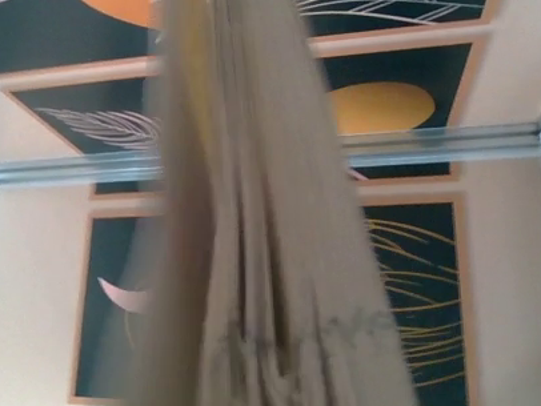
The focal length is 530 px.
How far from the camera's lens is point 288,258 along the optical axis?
7.4cm

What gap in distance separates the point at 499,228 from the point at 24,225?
793 mm

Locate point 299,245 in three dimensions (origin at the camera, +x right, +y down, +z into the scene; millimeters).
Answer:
(4, 6, 75)

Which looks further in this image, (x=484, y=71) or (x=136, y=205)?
(x=136, y=205)

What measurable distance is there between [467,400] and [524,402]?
0.236 feet

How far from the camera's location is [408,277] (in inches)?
31.56

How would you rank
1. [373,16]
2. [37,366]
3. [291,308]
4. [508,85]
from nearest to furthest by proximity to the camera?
1. [291,308]
2. [373,16]
3. [508,85]
4. [37,366]

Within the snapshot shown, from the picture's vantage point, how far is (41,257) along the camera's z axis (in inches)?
35.46

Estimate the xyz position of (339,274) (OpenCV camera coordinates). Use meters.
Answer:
(0.010, 0.010, 0.074)

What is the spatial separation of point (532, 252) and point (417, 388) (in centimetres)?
25.7

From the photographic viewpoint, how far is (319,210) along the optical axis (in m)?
0.08

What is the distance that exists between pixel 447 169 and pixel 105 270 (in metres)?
0.58

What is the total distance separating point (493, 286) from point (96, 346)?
619mm

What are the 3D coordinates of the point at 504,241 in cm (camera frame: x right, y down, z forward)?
(34.3, 5.8, 78.9)

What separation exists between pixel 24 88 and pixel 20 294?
0.38 meters

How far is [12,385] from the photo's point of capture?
834mm

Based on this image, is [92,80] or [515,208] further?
[515,208]

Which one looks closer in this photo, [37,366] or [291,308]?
[291,308]

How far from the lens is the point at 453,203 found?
2.709 ft

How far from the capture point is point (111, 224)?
90.4 centimetres

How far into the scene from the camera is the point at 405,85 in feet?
2.35

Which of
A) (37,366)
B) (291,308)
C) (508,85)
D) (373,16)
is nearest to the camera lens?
(291,308)

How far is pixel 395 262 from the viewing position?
2.666 feet
